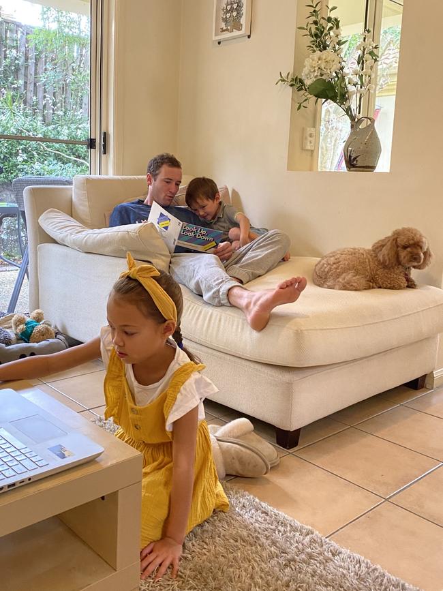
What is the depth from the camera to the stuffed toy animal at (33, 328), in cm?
275.8
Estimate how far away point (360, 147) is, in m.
2.883
